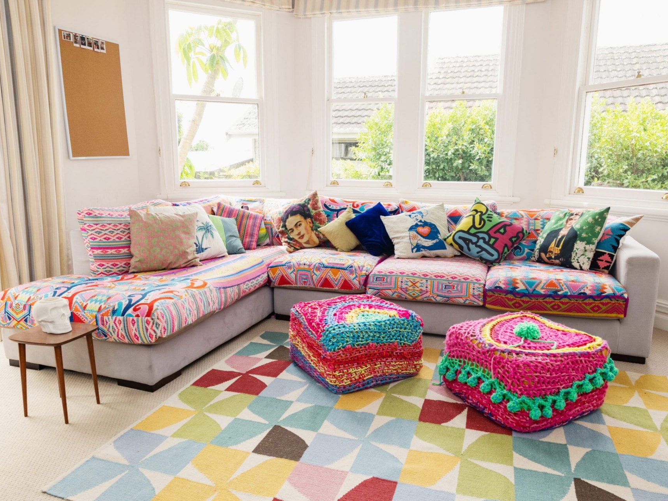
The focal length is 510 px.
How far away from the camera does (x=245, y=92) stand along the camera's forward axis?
4.81 meters

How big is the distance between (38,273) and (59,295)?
115 cm

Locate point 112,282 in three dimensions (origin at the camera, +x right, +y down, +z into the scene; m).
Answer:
(-1.26, 0.18, 2.88)

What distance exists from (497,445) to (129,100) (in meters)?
4.03

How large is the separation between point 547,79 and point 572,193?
966mm

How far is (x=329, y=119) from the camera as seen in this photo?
4895mm

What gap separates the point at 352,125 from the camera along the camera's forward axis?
488cm

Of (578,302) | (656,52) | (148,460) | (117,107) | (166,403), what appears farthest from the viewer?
(117,107)

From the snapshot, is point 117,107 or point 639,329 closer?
point 639,329

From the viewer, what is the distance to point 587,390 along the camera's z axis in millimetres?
2222

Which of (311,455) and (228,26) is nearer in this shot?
(311,455)

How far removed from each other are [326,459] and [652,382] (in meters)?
1.87

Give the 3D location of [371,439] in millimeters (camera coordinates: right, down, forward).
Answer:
(159, 804, 2153)

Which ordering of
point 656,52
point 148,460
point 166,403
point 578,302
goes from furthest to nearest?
point 656,52 > point 578,302 > point 166,403 > point 148,460

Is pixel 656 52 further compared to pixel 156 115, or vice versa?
pixel 156 115

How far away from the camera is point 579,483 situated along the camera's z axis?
1.86m

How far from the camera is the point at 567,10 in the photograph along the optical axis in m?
3.99

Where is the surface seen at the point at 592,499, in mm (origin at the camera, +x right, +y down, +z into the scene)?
(912, 878, 1776)

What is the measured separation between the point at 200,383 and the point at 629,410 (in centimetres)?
212

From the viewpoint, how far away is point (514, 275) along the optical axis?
3084mm

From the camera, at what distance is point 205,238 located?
3.53m

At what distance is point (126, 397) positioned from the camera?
2535mm

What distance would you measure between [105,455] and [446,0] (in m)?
4.23
